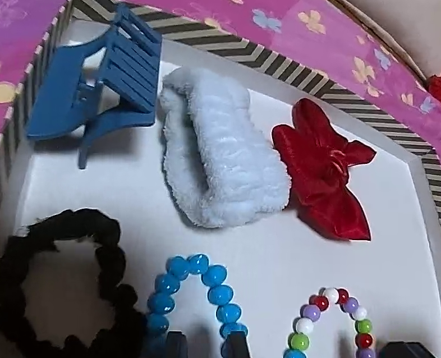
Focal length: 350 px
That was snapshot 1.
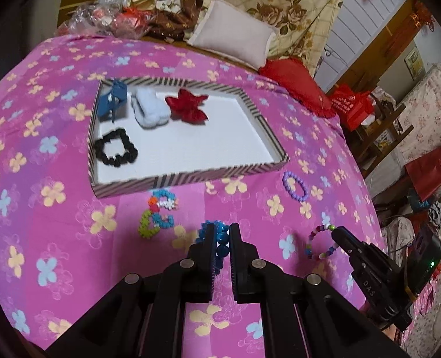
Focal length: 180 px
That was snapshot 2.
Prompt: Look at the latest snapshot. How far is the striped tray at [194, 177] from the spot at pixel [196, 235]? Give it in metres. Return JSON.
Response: {"estimate_m": 0.08}

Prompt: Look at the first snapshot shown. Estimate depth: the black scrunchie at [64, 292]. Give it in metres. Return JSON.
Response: {"estimate_m": 0.12}

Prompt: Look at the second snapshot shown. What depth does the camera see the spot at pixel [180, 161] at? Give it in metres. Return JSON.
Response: {"estimate_m": 0.26}

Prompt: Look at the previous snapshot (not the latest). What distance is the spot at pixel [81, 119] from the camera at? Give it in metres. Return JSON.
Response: {"estimate_m": 0.13}

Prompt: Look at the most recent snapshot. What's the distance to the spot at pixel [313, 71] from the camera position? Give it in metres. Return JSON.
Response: {"estimate_m": 0.83}

